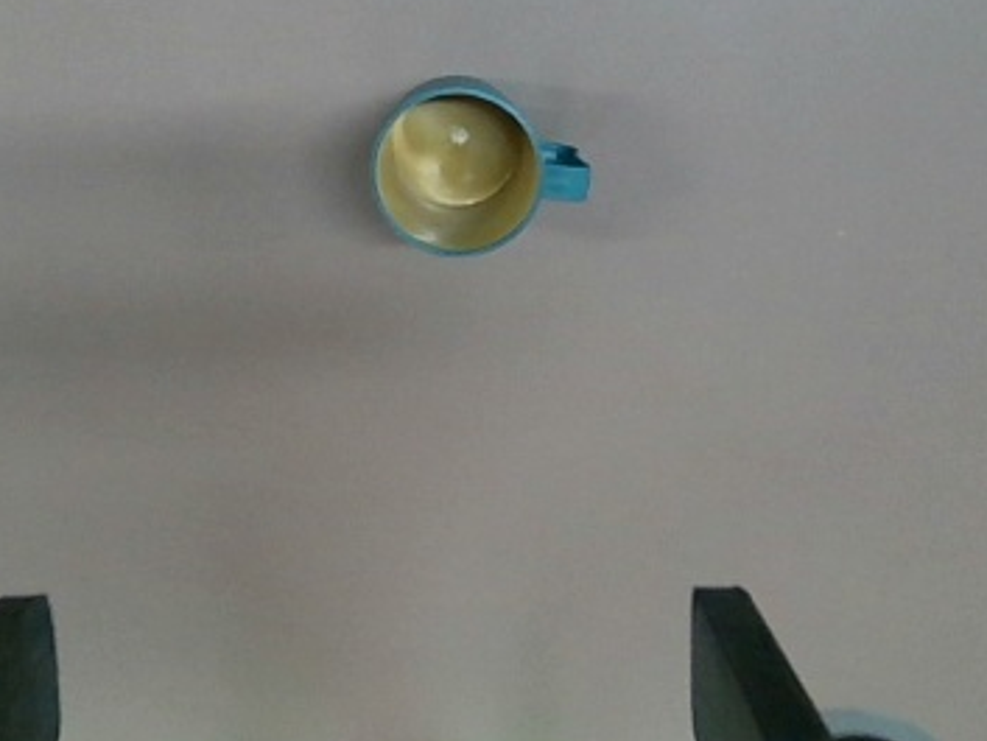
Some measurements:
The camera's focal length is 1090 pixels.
**Would the cup remain out ahead of the end effector after it moves 26 centimetres forward? (yes/no)**
Yes

**Would the handle remain out ahead of the end effector after it moves 20 centimetres forward? (yes/no)**
Yes

**Is the gripper's aim off the cup by no more than 3 centimetres? (yes/no)**
No

**Which way should you move, and how far in each direction, so you point directly at the handle?**
7.7 centimetres right and 3.6 centimetres up in the tool frame.

